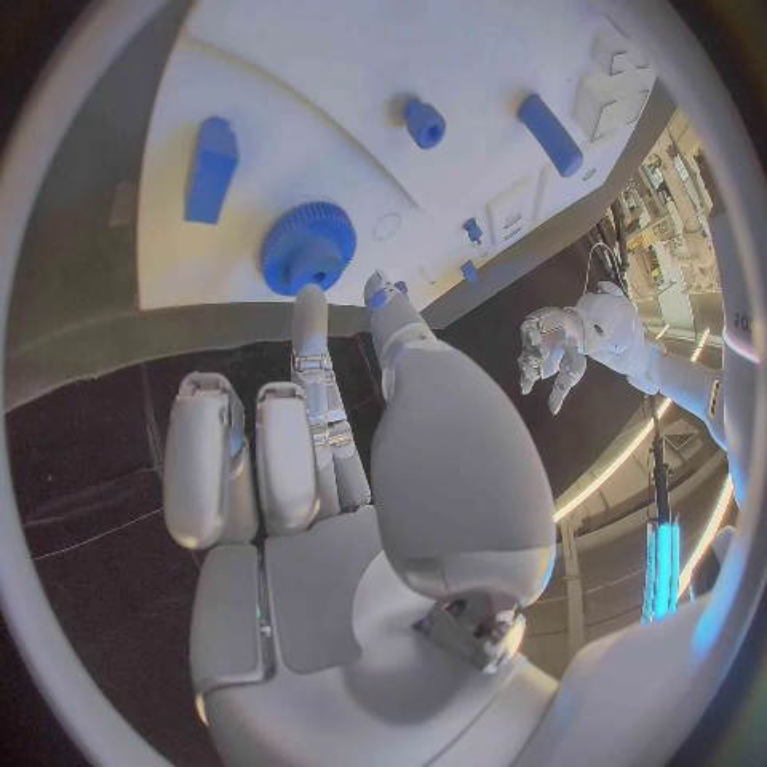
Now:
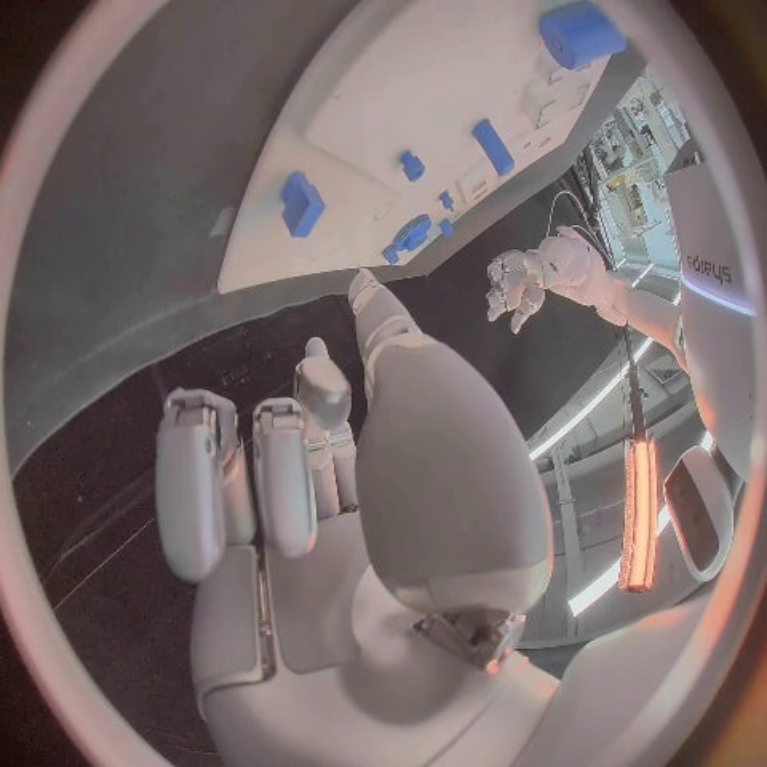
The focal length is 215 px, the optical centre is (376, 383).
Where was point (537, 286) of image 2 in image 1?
[577, 352]
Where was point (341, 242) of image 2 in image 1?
hidden
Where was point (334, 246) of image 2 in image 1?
hidden
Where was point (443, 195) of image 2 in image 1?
[469, 223]
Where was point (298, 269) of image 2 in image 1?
[260, 293]
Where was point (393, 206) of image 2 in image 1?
[401, 222]
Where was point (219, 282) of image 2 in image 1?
[140, 292]
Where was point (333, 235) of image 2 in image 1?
hidden
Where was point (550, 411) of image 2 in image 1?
[563, 484]
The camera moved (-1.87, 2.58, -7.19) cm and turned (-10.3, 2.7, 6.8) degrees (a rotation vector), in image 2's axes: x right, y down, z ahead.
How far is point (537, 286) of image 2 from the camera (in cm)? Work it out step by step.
In image 1: (577, 352)
Lens distortion: too large to triangulate
Depth by eye ~ 30.5 cm
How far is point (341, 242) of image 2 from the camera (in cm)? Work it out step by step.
In image 1: hidden, so can't triangulate
Depth by eye ~ 20.0 cm
